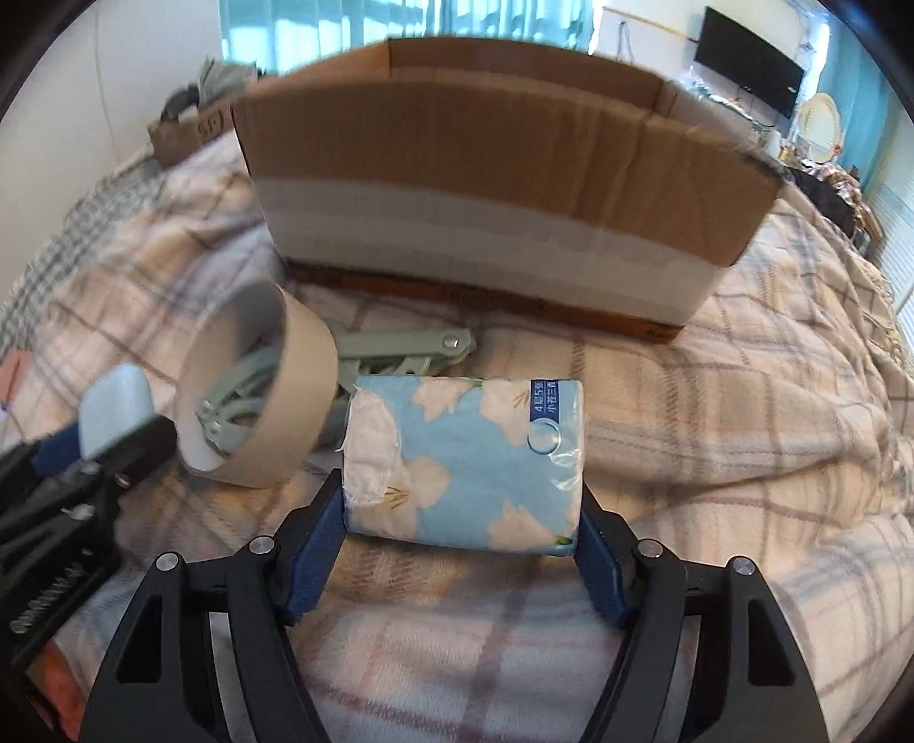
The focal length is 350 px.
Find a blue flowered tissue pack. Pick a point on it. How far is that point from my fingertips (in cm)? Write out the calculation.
Where the fingertips would meet: pixel (460, 480), depth: about 12.9 cm
Blue flowered tissue pack: pixel (445, 460), depth: about 9.8 cm
Forward = object depth - fingertip depth = 9.8 - 12.9 = -3.1 cm
Right of the fingertips: about -0.4 cm
Down from the fingertips: about -1.5 cm
Distance = sqrt(forward^2 + right^2 + down^2) = sqrt((-3.1)^2 + (-0.4)^2 + (-1.5)^2) = 3.5 cm
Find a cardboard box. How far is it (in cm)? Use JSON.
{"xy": [547, 182], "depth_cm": 9.8}
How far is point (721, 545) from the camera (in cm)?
8.9
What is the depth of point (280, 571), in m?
0.07
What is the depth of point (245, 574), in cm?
6.0
